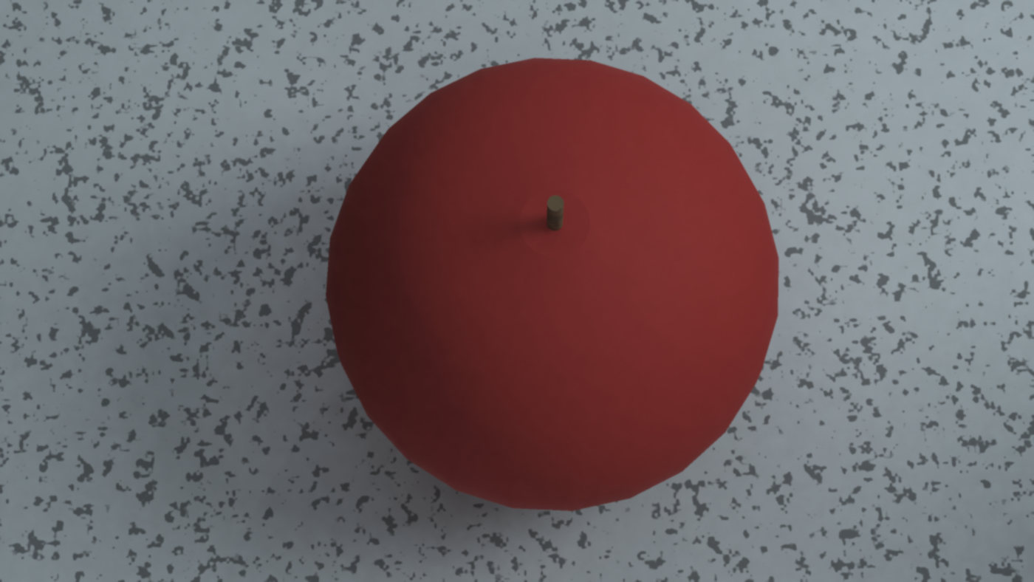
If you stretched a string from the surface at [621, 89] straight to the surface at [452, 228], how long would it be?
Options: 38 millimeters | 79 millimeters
38 millimeters
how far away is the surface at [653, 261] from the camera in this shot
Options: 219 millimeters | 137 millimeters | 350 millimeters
350 millimeters
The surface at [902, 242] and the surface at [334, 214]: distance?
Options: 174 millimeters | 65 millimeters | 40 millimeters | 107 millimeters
107 millimeters
